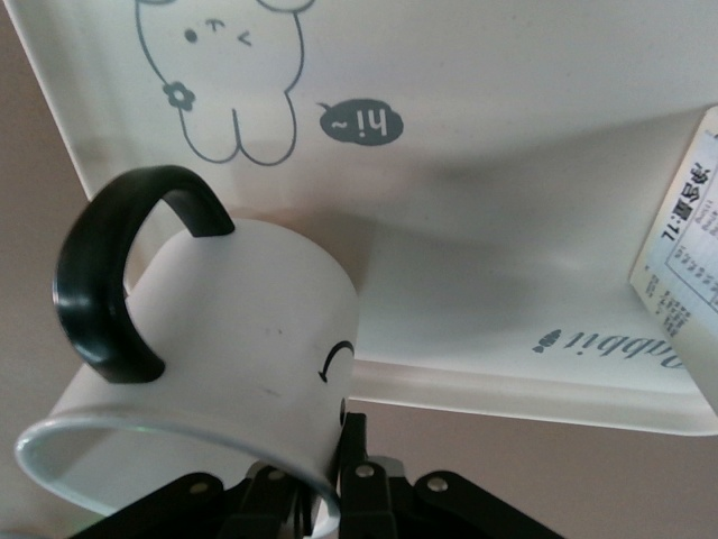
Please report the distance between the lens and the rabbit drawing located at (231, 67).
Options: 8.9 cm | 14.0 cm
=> 14.0 cm
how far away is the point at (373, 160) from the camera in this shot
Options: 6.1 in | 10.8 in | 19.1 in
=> 6.1 in
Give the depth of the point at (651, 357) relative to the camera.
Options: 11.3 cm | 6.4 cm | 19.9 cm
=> 19.9 cm
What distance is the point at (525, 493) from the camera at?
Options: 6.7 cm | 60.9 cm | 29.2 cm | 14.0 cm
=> 29.2 cm
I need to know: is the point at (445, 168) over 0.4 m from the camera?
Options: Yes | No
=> No
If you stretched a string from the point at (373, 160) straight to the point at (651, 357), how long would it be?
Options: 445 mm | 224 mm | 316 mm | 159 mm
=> 159 mm
